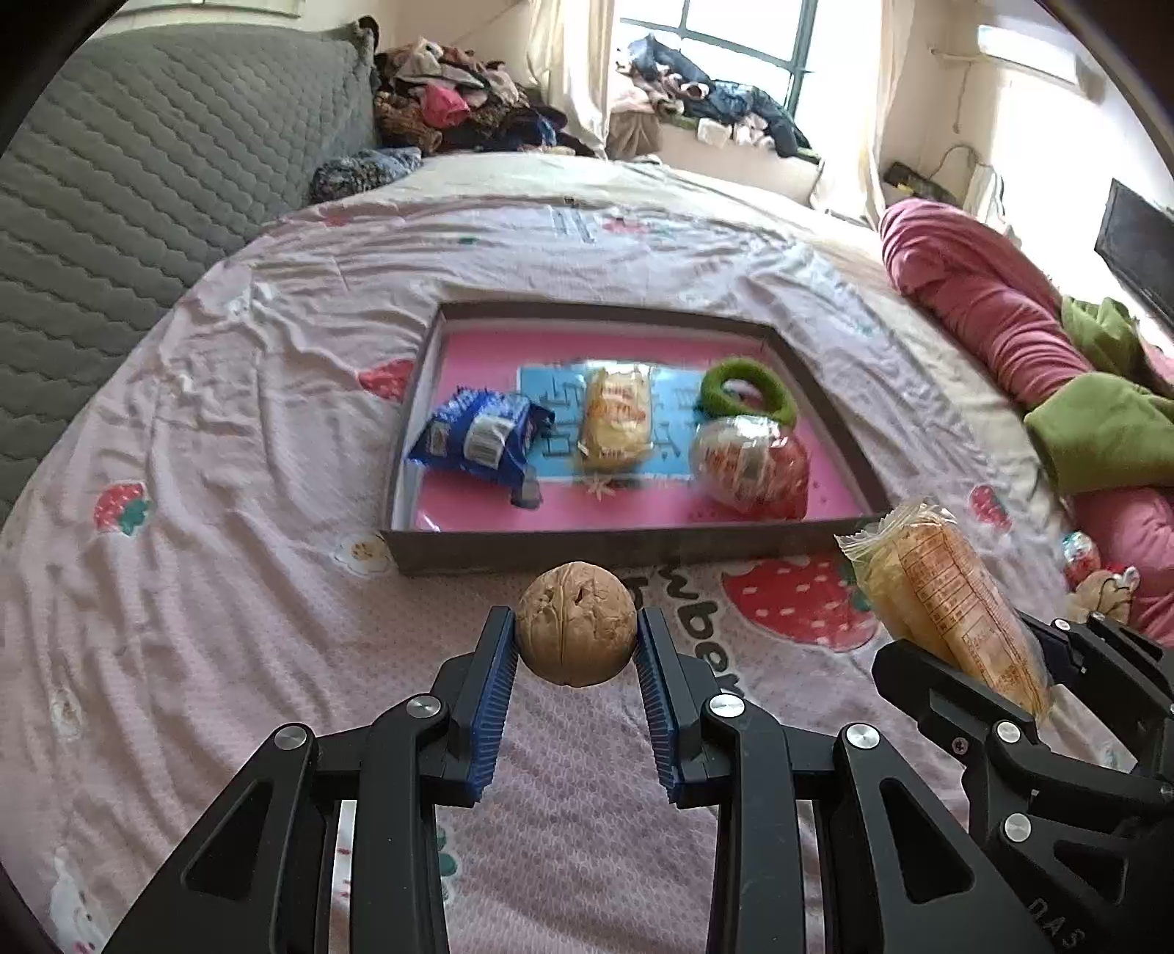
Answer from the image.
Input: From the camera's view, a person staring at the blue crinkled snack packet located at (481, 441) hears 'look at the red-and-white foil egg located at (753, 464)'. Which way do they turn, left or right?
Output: right
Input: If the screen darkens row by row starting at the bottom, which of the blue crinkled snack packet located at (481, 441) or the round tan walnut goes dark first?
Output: the round tan walnut
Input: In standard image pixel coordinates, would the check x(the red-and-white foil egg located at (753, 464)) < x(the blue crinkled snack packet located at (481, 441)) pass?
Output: no
